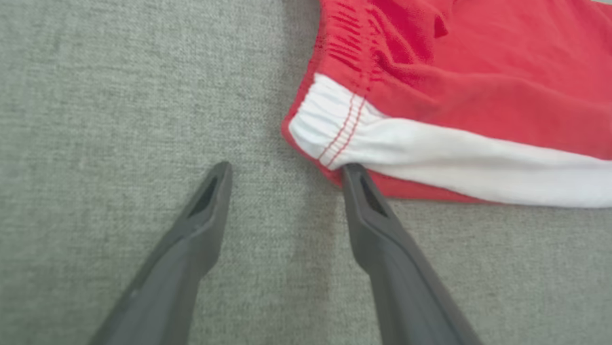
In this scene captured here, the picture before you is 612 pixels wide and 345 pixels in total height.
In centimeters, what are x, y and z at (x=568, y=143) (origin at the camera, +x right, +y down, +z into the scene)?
(11.2, -1.3, 14.7)

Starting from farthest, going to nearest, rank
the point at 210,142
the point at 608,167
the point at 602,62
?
the point at 602,62 → the point at 608,167 → the point at 210,142

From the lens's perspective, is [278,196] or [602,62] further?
[602,62]

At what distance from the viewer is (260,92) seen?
4.03 inches

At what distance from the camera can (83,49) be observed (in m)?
0.083

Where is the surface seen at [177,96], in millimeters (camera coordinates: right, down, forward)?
(-37, -22, 91)

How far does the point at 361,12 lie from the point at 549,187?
108 mm

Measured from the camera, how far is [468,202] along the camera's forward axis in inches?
5.21

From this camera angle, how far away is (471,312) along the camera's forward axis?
0.120 meters

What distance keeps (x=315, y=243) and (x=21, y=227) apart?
0.239 feet

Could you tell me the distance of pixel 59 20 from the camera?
0.082 metres

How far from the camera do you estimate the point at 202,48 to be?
9.8 centimetres

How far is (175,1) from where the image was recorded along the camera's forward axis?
9.8 centimetres

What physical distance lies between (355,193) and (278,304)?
0.117ft

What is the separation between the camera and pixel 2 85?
0.074 m

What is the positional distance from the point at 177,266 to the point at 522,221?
136 millimetres

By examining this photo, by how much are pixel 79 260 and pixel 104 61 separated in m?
0.052

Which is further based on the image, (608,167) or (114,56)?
(608,167)

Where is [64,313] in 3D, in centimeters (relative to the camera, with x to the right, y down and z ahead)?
(-5.3, 3.1, 7.1)

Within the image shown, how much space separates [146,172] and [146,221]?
12 mm

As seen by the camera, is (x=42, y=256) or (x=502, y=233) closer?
(x=42, y=256)

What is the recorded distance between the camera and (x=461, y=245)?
126 mm

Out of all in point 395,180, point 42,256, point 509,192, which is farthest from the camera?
point 509,192
